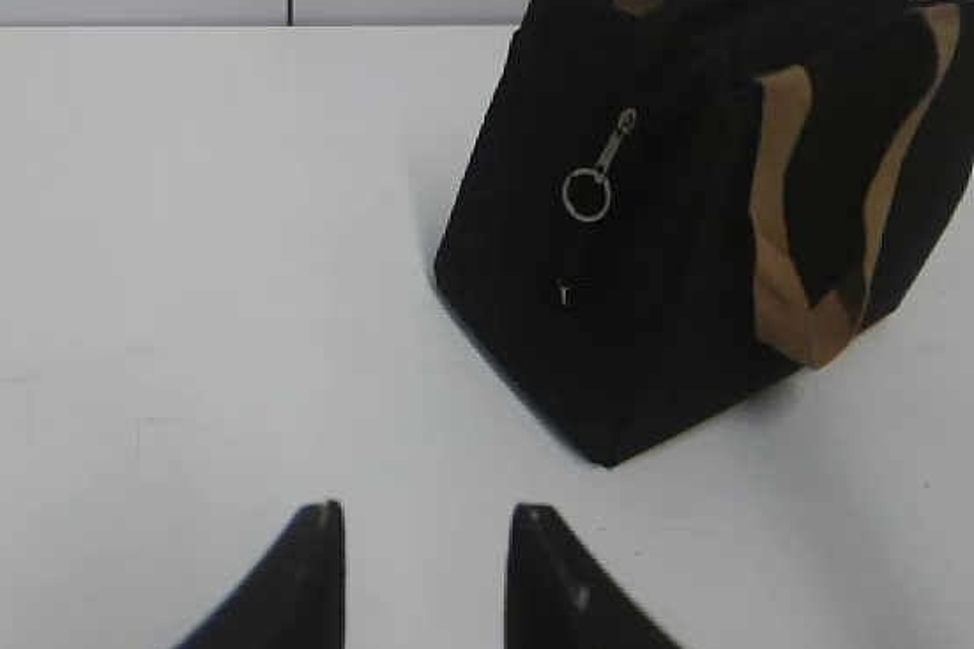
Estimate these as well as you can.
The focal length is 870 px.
Q1. Relative to the gripper, where exactly is the zipper at pixel <591, 184>: left/right, above/below, ahead/behind?
A. right by 6.9 cm, up by 0.6 cm and forward by 25.2 cm
B. left by 6.9 cm, up by 0.6 cm and forward by 25.2 cm
A1. A. right by 6.9 cm, up by 0.6 cm and forward by 25.2 cm

